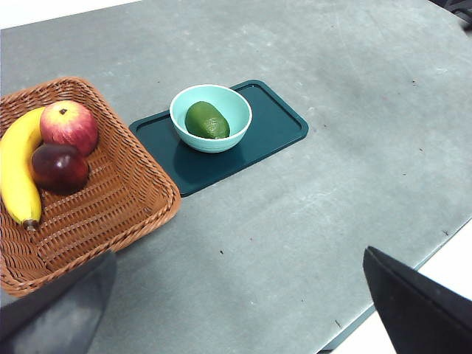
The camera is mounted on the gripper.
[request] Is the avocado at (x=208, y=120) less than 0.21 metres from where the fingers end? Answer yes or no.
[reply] no
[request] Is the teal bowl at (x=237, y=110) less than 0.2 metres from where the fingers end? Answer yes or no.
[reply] no
